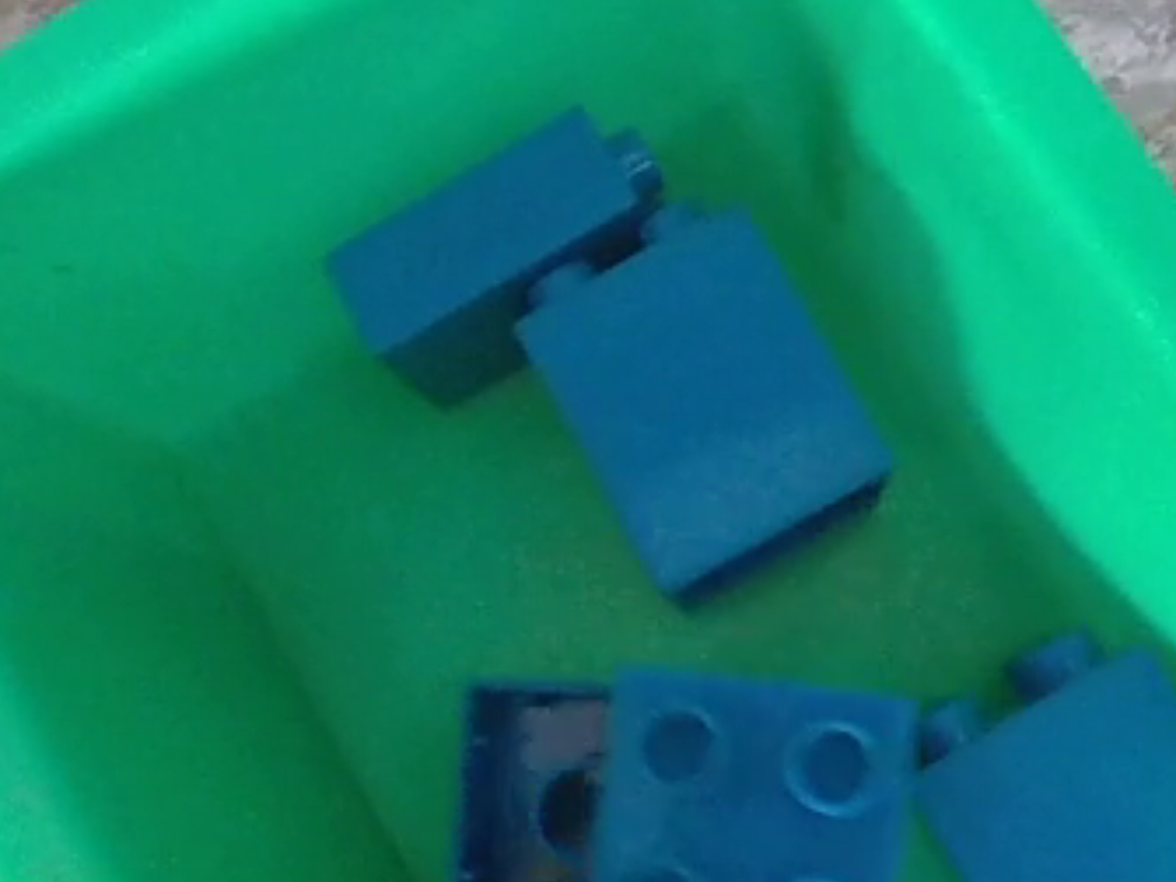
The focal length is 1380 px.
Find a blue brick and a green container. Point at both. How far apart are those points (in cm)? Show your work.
Blue brick: at (705, 400), depth ~ 16.3 cm
Green container: at (187, 575), depth ~ 17.7 cm
Difference across the image ~ 7.0 cm
Depth difference = 17.7 - 16.3 = 1.4 cm
Straight-line distance = sqrt(difference across the image**2 + depth difference**2) = sqrt(7.0**2 + 1.4**2) = 7.1 cm
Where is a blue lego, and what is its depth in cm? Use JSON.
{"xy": [1104, 838], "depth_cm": 15.3}
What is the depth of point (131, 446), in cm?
18.5
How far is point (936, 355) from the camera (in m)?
0.179
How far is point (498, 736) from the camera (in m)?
0.168
